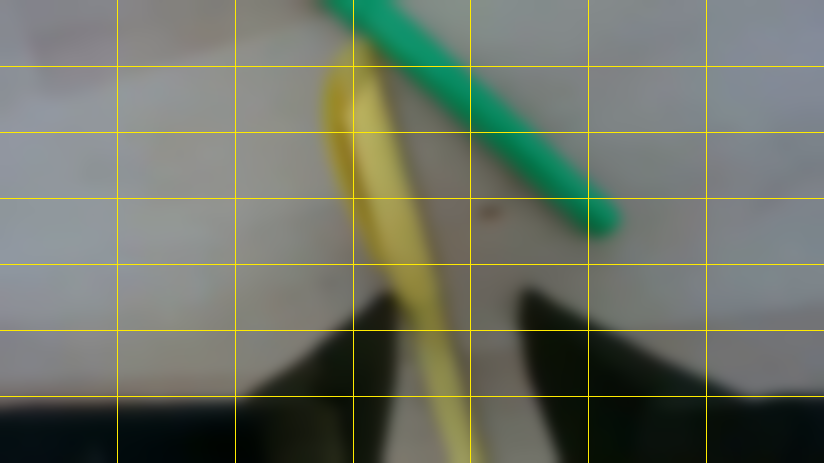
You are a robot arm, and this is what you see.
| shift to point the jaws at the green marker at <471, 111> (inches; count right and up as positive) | (0, 2) |
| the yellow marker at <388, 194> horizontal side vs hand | left |
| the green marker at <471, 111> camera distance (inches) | 4 |
